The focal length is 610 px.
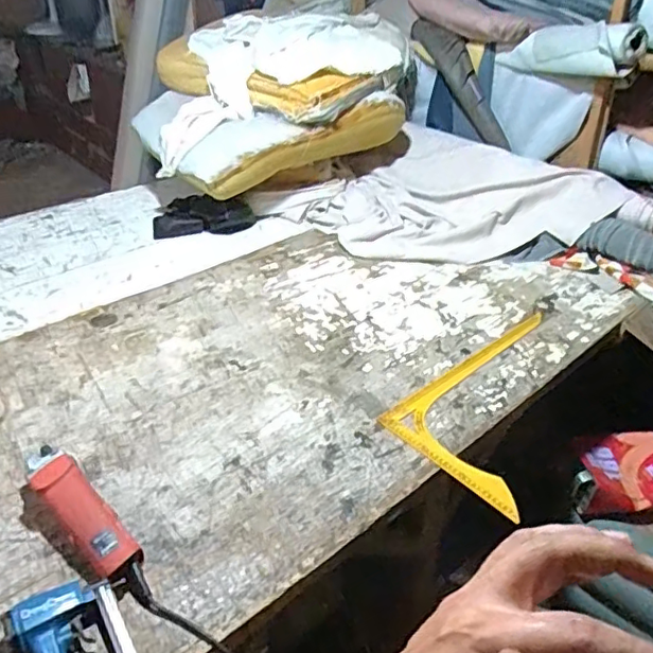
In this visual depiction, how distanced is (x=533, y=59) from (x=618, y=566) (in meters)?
1.593

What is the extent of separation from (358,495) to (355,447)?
103 mm

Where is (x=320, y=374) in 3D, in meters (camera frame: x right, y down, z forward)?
(-0.011, 0.095, 1.195)

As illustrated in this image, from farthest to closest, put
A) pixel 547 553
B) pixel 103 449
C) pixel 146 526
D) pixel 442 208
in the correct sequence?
1. pixel 442 208
2. pixel 103 449
3. pixel 146 526
4. pixel 547 553

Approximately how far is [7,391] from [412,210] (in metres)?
1.108

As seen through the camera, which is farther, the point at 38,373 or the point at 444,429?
the point at 38,373

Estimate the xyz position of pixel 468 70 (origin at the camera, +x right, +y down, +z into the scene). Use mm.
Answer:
(411, -744, 1750)

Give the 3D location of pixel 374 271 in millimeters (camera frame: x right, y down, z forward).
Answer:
(122, -139, 1534)

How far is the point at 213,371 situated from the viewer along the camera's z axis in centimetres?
120.1

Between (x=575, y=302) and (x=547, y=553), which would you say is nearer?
(x=547, y=553)

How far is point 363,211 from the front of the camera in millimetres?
1726

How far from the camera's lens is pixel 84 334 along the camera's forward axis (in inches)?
50.73

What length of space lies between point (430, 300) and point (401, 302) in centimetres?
7.2

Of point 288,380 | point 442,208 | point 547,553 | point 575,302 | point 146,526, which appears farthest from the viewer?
point 442,208

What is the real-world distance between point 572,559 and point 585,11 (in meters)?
1.651

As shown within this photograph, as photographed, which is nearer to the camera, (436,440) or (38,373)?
(436,440)

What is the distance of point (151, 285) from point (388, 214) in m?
0.680

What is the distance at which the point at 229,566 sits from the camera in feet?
2.776

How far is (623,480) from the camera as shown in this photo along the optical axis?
1.339 metres

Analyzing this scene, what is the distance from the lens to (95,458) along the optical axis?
3.303 feet

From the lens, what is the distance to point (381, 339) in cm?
129.7

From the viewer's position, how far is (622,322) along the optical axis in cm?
134.4

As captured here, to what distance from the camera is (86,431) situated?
1063 mm
